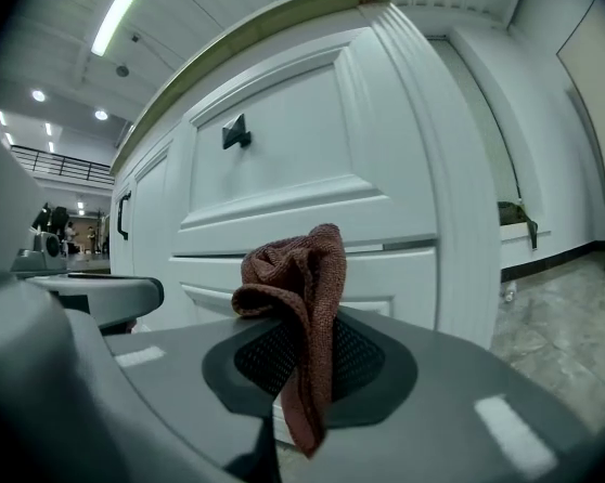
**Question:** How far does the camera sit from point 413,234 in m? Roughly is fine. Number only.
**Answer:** 0.09

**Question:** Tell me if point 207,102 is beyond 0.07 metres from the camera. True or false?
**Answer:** True

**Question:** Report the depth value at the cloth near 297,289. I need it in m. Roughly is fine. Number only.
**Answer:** 0.10

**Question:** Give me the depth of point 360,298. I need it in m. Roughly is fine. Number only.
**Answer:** 0.11

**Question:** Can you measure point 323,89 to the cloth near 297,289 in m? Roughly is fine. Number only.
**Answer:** 0.17

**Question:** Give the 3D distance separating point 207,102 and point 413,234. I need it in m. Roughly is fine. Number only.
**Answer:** 0.29

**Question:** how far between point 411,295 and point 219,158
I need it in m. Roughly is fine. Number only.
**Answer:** 0.22

